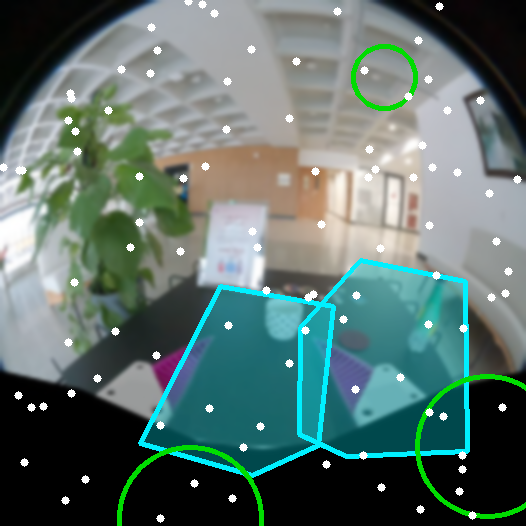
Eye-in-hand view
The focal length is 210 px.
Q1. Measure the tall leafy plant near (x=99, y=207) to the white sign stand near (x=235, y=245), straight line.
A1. I get 49cm.

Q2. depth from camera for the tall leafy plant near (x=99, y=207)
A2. 38cm or so.

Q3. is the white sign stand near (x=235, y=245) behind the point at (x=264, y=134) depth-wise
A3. no

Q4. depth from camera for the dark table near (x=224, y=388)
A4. Estimated at 32cm.

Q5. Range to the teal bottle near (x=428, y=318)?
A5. Looks like 35cm.

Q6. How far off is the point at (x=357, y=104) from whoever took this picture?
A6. Looks like 319cm.

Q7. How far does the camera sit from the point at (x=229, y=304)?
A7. Somewhere near 64cm.

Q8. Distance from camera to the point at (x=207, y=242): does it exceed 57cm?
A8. yes

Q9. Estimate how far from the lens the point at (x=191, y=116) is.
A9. It's 400cm away.

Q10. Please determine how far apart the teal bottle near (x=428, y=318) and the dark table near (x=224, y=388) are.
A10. Just about 48cm.

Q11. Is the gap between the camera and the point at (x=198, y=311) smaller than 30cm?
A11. no

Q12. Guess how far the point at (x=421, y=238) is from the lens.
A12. Looks like 300cm.

